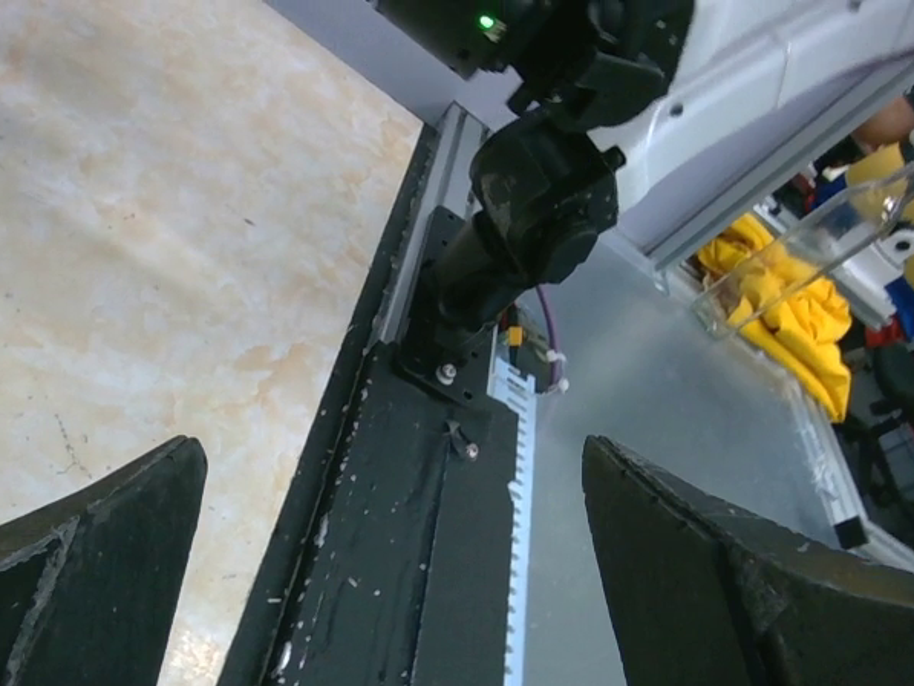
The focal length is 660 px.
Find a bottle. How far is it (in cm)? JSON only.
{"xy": [859, 215], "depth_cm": 68.3}
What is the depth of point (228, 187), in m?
0.426
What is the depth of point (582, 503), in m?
0.449
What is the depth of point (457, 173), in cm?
61.6
